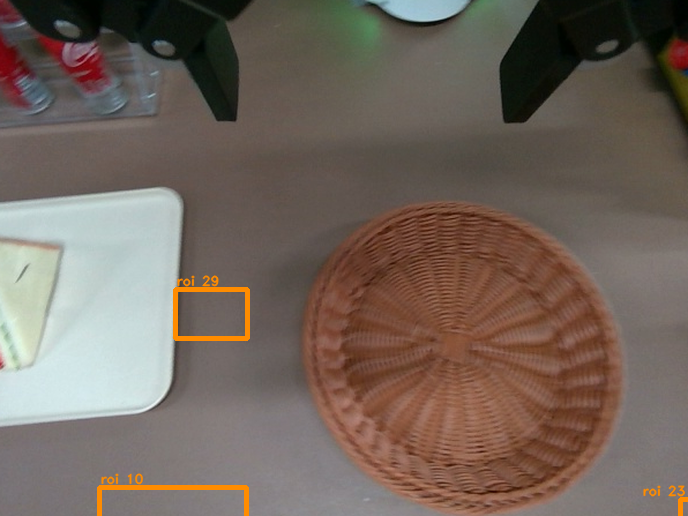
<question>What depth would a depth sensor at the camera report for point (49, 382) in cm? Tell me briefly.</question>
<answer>The camera is separated from point (49, 382) by 45.7 cm.</answer>
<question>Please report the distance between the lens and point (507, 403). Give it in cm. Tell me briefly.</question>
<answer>The scene depth at point (507, 403) is 43.4 cm.</answer>
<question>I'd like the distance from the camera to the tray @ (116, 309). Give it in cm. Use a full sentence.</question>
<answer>The picture puts the tray @ (116, 309) at a depth of 49.0 cm.</answer>
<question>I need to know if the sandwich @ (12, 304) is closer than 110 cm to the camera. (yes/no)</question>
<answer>Yes</answer>
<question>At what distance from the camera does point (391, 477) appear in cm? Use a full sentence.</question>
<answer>Relative to the camera, point (391, 477) sits at a depth of 36.6 cm.</answer>
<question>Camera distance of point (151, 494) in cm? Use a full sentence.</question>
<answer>Relative to the camera, point (151, 494) sits at a depth of 41.3 cm.</answer>
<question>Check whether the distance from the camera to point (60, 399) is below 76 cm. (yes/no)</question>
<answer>Yes</answer>
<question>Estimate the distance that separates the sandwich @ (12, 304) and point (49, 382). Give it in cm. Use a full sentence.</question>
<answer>The sandwich @ (12, 304) and point (49, 382) sit about 8.9 cm from each other.</answer>
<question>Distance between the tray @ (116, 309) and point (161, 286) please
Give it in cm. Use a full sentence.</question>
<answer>A straight line from the tray @ (116, 309) to point (161, 286) would be 5.4 cm long.</answer>
